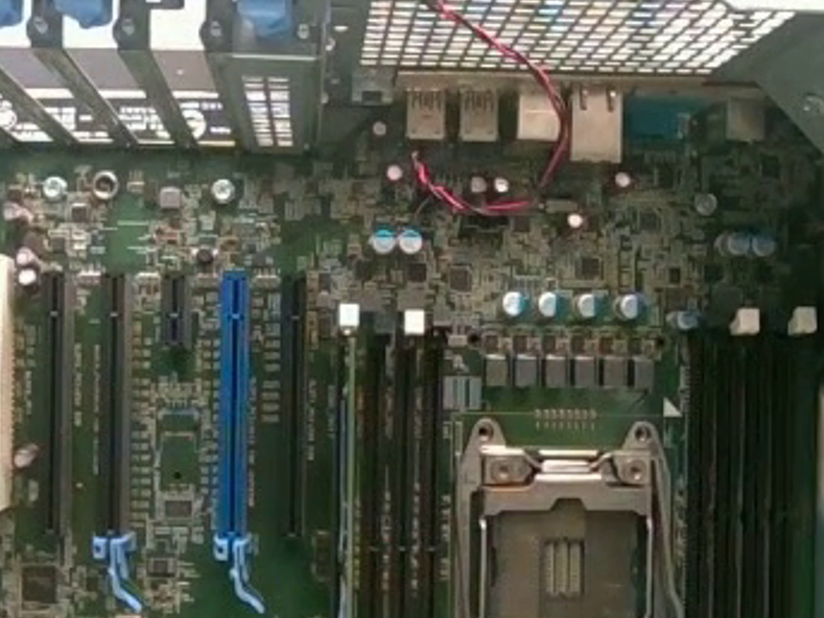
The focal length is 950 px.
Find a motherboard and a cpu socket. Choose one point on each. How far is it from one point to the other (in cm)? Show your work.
Motherboard: at (271, 427), depth ≈ 33.3 cm
Cpu socket: at (564, 607), depth ≈ 33.4 cm
Gap across the image ≈ 12.2 cm
Depth gap = 33.4 - 33.3 = 0.1 cm
Total distance = sqrt(gap across the image^2 + depth gap^2) = sqrt(12.2^2 + 0.1^2) = 12.2 cm
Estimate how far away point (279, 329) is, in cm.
33.4
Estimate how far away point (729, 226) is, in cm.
34.0
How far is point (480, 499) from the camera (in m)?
0.333
